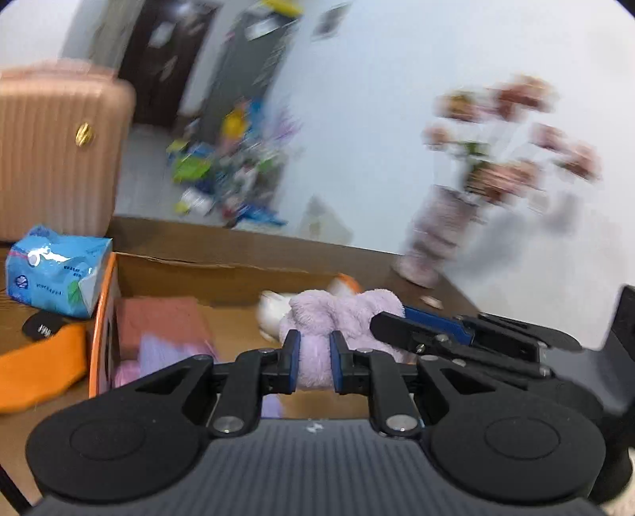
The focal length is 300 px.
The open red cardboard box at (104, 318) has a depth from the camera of 8.4 inches.
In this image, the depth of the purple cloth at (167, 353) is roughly 8.3 inches.
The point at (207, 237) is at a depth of 20.2 inches.
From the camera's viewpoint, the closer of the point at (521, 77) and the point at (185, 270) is the point at (185, 270).
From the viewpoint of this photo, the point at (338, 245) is 28.1 inches away.
